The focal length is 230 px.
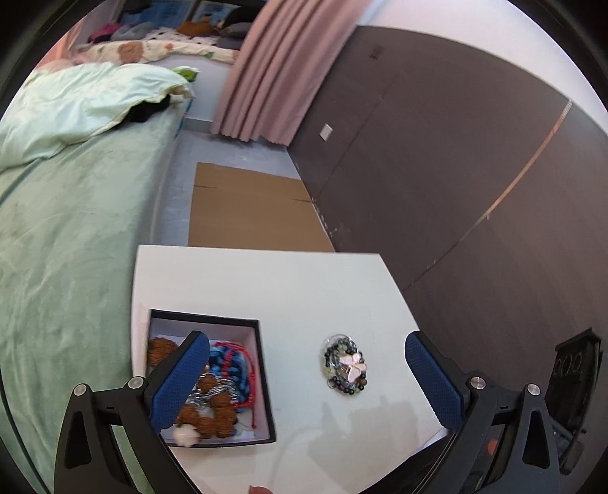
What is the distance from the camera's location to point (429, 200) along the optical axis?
0.73 meters

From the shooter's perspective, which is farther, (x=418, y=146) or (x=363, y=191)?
(x=363, y=191)

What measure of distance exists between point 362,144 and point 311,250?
58.4cm

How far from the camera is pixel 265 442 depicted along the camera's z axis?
0.15 metres

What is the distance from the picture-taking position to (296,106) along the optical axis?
1.38 metres

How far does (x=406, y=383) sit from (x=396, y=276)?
0.59 m

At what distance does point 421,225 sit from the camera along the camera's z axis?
760mm

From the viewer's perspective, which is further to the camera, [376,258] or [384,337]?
[376,258]

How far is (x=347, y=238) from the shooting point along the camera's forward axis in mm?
1107

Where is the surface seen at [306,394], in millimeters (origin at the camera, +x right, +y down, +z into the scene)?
(1, 152, 244)

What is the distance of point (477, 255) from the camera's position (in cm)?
57.6

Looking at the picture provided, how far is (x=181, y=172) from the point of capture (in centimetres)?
105.4

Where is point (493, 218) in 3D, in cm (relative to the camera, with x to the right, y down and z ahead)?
(56.1, -13.7, 52.5)

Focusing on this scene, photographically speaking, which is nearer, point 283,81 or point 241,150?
point 283,81

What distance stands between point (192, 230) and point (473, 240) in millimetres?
1026

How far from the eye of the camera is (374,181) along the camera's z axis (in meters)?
0.96

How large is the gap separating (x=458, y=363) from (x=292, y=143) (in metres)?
1.74

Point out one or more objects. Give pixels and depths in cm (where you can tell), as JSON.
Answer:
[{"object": "white table", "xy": [289, 281], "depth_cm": 34.0}, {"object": "pink butterfly charm", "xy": [353, 374], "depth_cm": 27.2}, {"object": "black box", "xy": [263, 380], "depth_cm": 18.5}, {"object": "green bed", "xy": [76, 228]}, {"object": "dark wall", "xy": [456, 171], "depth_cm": 62.3}]
